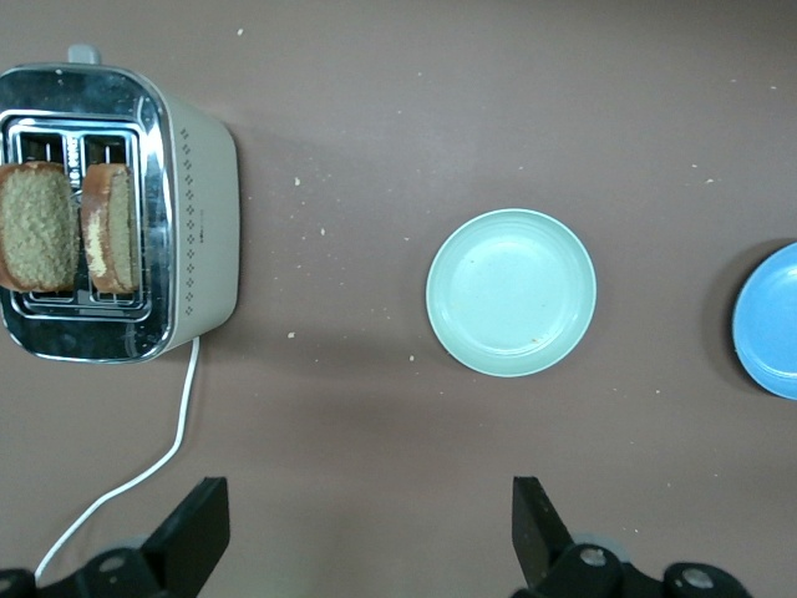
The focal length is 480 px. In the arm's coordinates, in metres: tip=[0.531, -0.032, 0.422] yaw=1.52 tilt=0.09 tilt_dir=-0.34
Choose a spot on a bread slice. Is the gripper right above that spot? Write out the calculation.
Bread slice: at (40, 242)
Going straight down, the gripper lands at: (403, 293)
Error right in the image ≈ -0.291 m
Error up in the image ≈ 0.076 m
Image right, in the arm's axes = (cos(yaw), sin(yaw)) = (cos(1.52), sin(1.52)) = (0.051, 0.999)
Image up, in the arm's axes = (-sin(yaw), cos(yaw)) = (-0.999, 0.051)
Move = error right * image right + error up * image up = -0.291 * (0.051, 0.999) + 0.076 * (-0.999, 0.051) = (-0.091, -0.287) m
Goal = tip + move = (0.531, -0.032) + (-0.091, -0.287) = (0.440, -0.319) m
Length of the move = sqrt((-0.091)^2 + (-0.287)^2) = 0.301 m
Lined up (within 0.02 m)? 0.301 >= 0.02, so no
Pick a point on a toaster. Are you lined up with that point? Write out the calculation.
Toaster: at (79, 112)
Going straight down, the gripper lands at: (403, 293)
Error right in the image ≈ -0.252 m
Error up in the image ≈ 0.179 m
Image right, in the arm's axes = (cos(yaw), sin(yaw)) = (cos(1.52), sin(1.52)) = (0.051, 0.999)
Image up, in the arm's axes = (-sin(yaw), cos(yaw)) = (-0.999, 0.051)
Move = error right * image right + error up * image up = -0.252 * (0.051, 0.999) + 0.179 * (-0.999, 0.051) = (-0.192, -0.243) m
Goal = tip + move = (0.531, -0.032) + (-0.192, -0.243) = (0.339, -0.275) m
Length of the move = sqrt((-0.192)^2 + (-0.243)^2) = 0.310 m
Lined up (within 0.02 m)? 0.310 >= 0.02, so no
